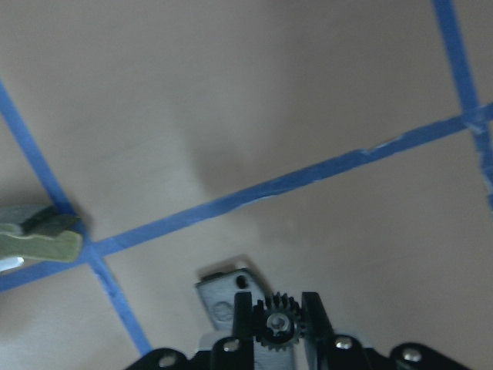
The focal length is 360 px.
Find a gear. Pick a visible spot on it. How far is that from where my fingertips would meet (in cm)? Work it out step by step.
Where the fingertips would meet: at (276, 314), depth ≈ 16.0 cm
Gear: at (271, 325), depth ≈ 12.7 cm
Ahead = object depth − fingertip depth = 12.7 − 16.0 = -3.3 cm
Right of the fingertips ≈ -0.4 cm
Down from the fingertips ≈ -0.8 cm
Distance = √(ahead² + right² + down²) = √((-3.3)² + (-0.4)² + (-0.8)²) = 3.4 cm
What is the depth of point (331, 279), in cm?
22.3
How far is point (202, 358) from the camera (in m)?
0.105
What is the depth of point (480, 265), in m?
0.219
